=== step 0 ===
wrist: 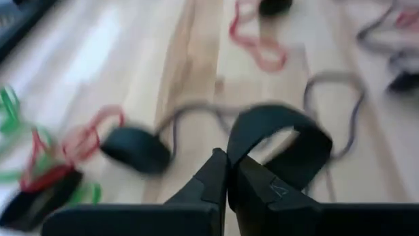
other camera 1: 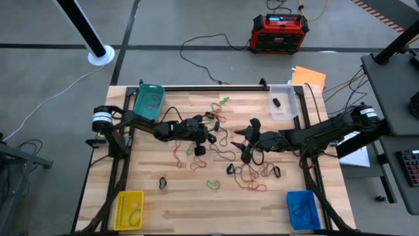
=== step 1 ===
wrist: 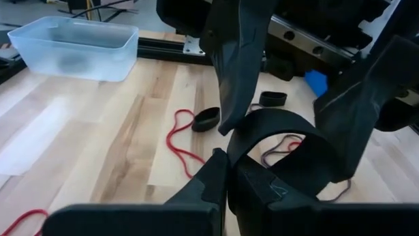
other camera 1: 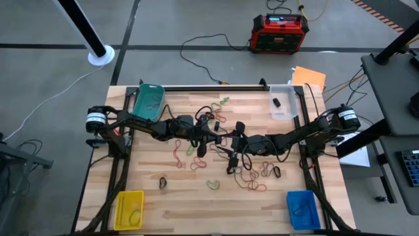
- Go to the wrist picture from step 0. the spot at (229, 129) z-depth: 18.0 centimeters
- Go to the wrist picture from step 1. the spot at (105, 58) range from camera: 37.1 centimeters
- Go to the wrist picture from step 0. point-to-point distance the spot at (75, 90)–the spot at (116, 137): 12.1 centimeters
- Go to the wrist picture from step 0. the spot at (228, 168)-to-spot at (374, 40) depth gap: 13.1 centimeters
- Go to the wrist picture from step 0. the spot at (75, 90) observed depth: 23.2 centimeters
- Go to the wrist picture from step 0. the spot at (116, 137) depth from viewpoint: 15.0 centimeters
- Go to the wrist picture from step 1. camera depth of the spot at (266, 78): 48.7 centimeters
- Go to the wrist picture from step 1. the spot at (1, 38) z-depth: 221.3 centimeters
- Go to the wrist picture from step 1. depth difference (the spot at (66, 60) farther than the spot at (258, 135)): 28.5 centimeters
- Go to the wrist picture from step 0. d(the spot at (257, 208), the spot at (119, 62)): 23.6 centimeters
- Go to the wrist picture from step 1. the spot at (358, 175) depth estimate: 29.9 centimeters
